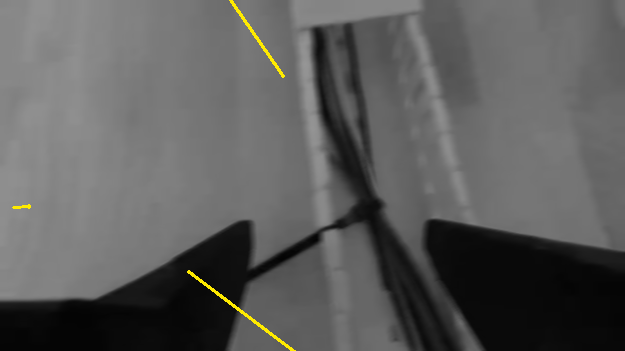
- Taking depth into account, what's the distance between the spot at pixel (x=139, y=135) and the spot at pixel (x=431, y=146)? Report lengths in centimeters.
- Approximately 15.2 cm
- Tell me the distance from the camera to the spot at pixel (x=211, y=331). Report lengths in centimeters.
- Approximately 7.2 cm
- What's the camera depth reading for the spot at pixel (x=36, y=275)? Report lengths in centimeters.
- Approximately 15.0 cm
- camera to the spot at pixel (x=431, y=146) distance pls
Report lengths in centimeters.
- Approximately 15.7 cm
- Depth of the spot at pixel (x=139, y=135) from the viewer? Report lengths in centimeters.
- Approximately 16.8 cm
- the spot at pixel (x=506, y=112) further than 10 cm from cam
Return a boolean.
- True
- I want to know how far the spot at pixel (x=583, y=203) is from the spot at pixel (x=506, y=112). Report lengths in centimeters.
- Approximately 5.6 cm
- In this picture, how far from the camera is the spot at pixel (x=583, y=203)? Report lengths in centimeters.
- Approximately 14.8 cm
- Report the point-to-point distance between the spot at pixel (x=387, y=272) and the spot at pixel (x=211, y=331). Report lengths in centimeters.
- Approximately 9.1 cm
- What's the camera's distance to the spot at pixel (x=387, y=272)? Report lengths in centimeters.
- Approximately 14.3 cm
